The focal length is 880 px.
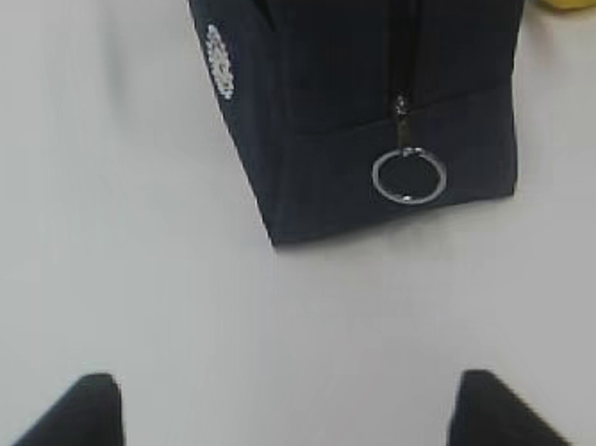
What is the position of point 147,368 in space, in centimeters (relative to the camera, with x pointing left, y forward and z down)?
(6.7, 39.0, 6.5)

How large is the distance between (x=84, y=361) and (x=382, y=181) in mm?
157

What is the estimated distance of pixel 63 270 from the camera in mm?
424

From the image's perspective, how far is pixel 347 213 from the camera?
0.41m

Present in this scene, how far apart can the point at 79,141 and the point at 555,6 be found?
27.3 cm

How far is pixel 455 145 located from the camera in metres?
0.39

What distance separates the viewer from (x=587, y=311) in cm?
38.7

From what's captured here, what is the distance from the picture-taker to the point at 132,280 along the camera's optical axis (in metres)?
0.42

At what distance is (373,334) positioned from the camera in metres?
0.39

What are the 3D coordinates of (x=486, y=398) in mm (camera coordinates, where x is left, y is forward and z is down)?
(-23, 108, 21)

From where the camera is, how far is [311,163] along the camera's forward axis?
14.87 inches

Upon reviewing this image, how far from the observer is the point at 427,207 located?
1.362 ft

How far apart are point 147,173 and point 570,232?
8.27 inches

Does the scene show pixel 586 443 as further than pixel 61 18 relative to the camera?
No

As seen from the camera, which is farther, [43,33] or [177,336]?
[43,33]

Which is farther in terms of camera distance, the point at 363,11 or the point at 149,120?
the point at 149,120

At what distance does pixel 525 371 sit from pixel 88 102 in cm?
27.2

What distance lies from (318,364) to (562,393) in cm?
10.1

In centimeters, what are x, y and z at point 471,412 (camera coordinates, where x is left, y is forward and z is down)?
(-2.0, 10.5, 2.2)

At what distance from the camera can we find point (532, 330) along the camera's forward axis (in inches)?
15.12

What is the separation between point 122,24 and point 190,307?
0.20m
